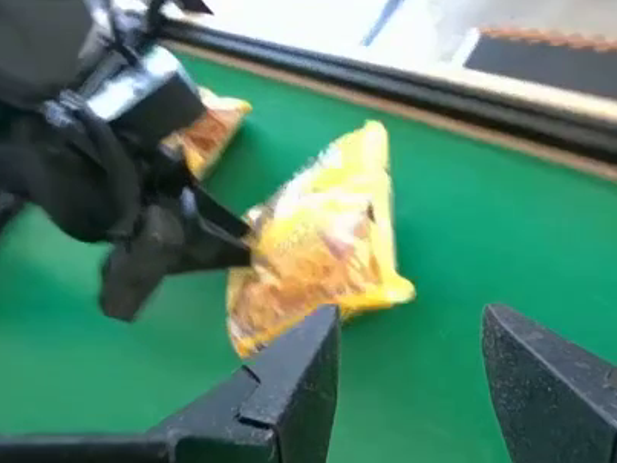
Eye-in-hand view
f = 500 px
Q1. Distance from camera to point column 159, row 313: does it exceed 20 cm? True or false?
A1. True

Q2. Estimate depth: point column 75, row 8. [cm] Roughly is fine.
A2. Estimated at 24 cm.

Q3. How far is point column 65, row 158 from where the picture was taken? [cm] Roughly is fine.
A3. The depth is 28 cm.

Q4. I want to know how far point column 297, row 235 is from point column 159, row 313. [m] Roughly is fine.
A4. It comes to 0.17 m.

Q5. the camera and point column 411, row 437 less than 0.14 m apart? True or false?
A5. False

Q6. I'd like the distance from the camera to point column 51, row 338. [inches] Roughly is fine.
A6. About 19 in from the camera.

